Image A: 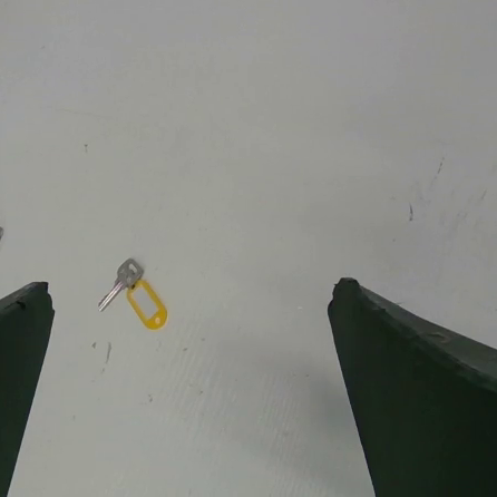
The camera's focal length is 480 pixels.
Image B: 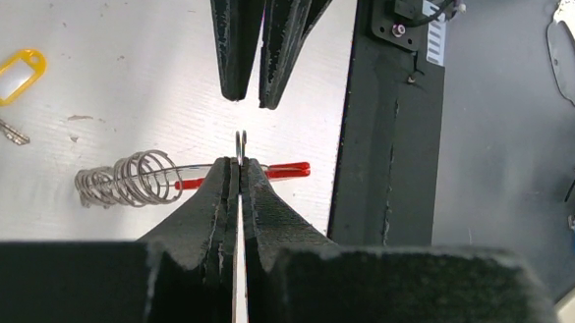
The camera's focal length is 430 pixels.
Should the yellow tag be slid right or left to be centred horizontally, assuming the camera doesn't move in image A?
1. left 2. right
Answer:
2
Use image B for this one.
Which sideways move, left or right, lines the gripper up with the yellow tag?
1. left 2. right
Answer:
1
